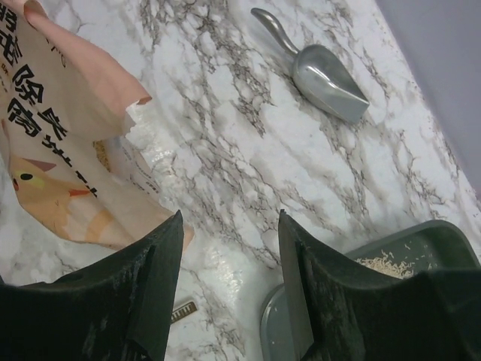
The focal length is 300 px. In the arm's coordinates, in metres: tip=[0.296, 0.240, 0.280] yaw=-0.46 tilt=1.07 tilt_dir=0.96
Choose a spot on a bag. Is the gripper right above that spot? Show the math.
Bag: pixel (68, 94)
Spot straight below the gripper: (187, 230)
Error right in the image: about -0.092 m
Error up in the image: about 0.078 m
Image right, in the arm's axes = (cos(yaw), sin(yaw)) = (cos(-0.46), sin(-0.46)) = (0.896, -0.444)
Image up, in the arm's axes = (-sin(yaw), cos(yaw)) = (0.444, 0.896)
Move = error right * image right + error up * image up = -0.092 * (0.896, -0.444) + 0.078 * (0.444, 0.896) = (-0.048, 0.111) m
Goal = tip + move = (0.296, 0.240) + (-0.048, 0.111) = (0.248, 0.351) m
Distance to move = sqrt((-0.048)^2 + 0.111^2) = 0.121 m
Lined up (within 0.02 m)? 0.121 >= 0.02, so no
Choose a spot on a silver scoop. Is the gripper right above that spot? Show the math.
Silver scoop: pixel (319, 75)
Spot straight below the gripper: (187, 230)
Error right in the image: about 0.197 m
Error up in the image: about 0.239 m
Image right, in the arm's axes = (cos(yaw), sin(yaw)) = (cos(-0.46), sin(-0.46)) = (0.896, -0.444)
Image up, in the arm's axes = (-sin(yaw), cos(yaw)) = (0.444, 0.896)
Move = error right * image right + error up * image up = 0.197 * (0.896, -0.444) + 0.239 * (0.444, 0.896) = (0.283, 0.127) m
Goal = tip + move = (0.296, 0.240) + (0.283, 0.127) = (0.579, 0.367) m
Distance to move = sqrt(0.283^2 + 0.127^2) = 0.310 m
Lined up (within 0.02 m)? 0.310 >= 0.02, so no
